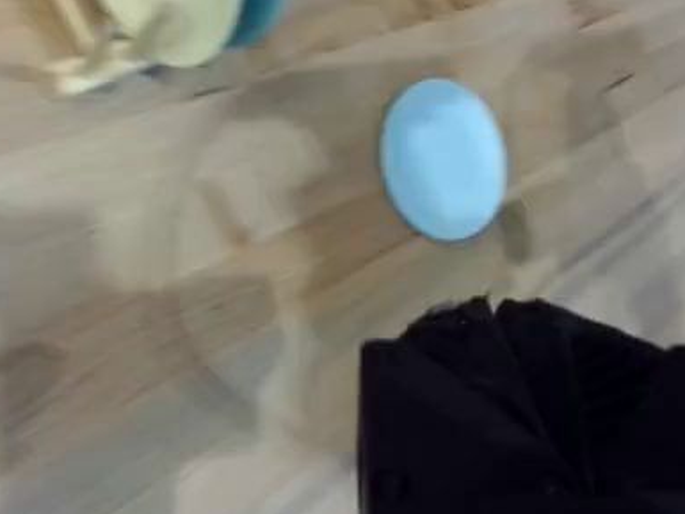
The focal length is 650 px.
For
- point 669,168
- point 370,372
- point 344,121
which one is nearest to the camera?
point 370,372

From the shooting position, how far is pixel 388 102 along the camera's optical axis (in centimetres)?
44.5

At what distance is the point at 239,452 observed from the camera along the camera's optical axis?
0.36 m

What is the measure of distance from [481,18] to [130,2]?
284mm

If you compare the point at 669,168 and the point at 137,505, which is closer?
the point at 137,505

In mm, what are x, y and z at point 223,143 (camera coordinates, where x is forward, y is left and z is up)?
(375, 69, 66)

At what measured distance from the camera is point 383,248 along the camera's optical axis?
432 mm

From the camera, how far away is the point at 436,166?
457mm

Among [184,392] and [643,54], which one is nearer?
[184,392]

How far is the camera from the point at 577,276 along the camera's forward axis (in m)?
0.54

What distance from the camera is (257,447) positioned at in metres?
0.37

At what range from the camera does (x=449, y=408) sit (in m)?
0.14

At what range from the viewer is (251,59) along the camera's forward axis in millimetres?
390

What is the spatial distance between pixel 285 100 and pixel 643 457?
1.037 ft

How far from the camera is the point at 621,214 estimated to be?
0.58 metres

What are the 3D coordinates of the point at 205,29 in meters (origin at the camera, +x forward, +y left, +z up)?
(0.295, 0.062, 0.103)

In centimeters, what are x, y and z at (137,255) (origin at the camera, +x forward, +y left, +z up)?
(34.2, 10.8, 0.1)

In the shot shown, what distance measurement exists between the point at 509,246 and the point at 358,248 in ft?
0.47

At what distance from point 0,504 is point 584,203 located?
0.47 metres

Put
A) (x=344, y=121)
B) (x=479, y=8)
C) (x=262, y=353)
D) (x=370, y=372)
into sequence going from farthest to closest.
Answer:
(x=479, y=8), (x=344, y=121), (x=262, y=353), (x=370, y=372)

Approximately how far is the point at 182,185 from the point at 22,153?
0.263 ft

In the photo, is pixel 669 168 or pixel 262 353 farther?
pixel 669 168

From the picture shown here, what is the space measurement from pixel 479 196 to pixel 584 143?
14.8 cm
